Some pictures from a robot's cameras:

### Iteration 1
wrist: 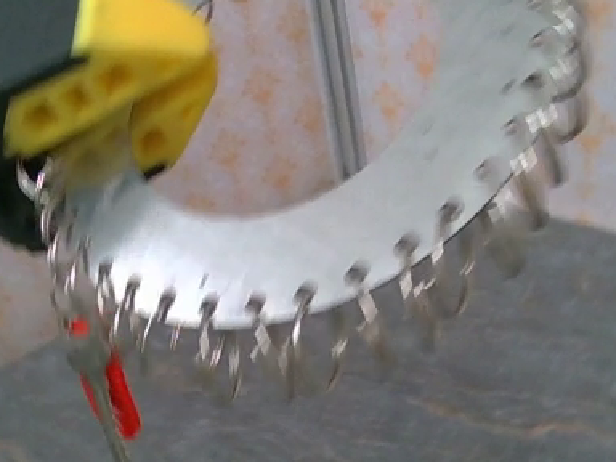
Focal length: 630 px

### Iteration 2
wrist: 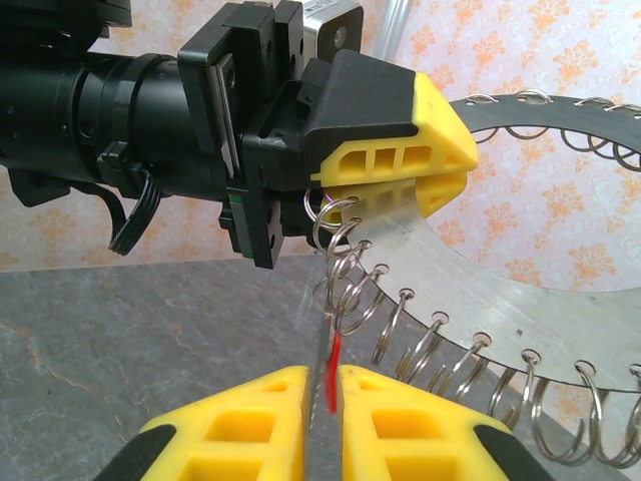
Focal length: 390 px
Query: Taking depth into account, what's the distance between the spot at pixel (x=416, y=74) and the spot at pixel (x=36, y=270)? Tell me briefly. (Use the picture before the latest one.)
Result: roughly 52 centimetres
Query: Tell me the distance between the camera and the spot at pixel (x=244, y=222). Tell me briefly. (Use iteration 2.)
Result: Depth: 16 centimetres.
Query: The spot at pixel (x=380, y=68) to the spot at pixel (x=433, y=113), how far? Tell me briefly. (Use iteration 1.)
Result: approx 75 centimetres
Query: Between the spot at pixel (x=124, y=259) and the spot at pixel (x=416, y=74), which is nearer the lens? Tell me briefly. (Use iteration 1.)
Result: Closer: the spot at pixel (x=124, y=259)
